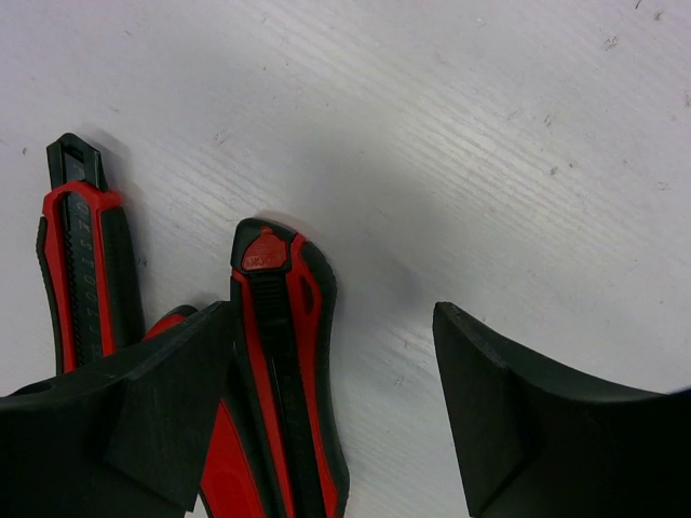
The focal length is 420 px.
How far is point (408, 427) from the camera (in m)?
0.184
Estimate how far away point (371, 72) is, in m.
0.150
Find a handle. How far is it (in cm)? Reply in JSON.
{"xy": [84, 253], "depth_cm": 15.7}
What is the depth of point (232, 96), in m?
0.153
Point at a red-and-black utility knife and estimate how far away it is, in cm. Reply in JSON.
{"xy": [274, 461], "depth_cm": 17.4}
